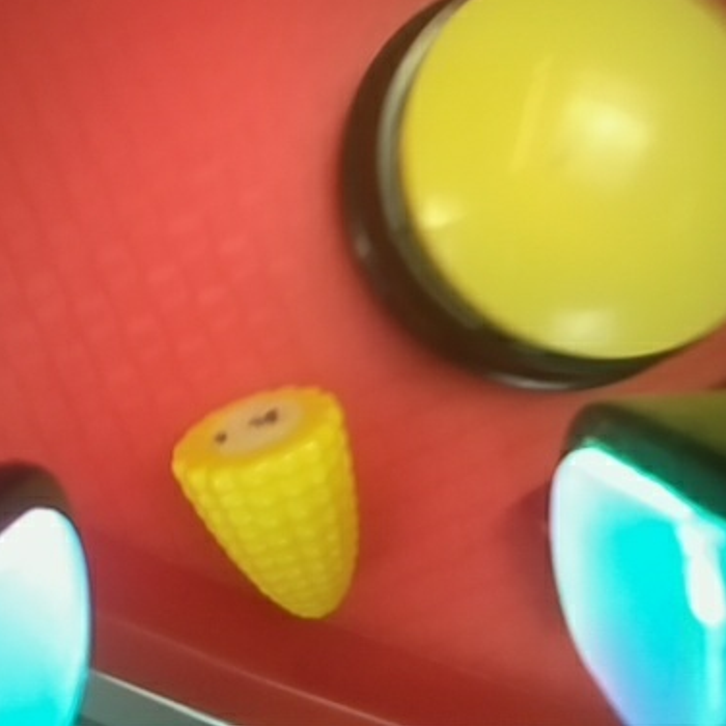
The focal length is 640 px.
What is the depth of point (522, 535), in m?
0.136
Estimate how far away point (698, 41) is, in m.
0.108
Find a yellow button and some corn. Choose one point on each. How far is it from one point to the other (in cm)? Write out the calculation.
Yellow button: at (591, 157), depth ~ 10.5 cm
Corn: at (275, 497), depth ~ 10.7 cm
Difference across the image ~ 7.8 cm
Depth difference = 10.7 - 10.5 = 0.2 cm
Straight-line distance = sqrt(difference across the image**2 + depth difference**2) = sqrt(7.8**2 + 0.2**2) = 7.8 cm
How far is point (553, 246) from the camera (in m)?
0.105
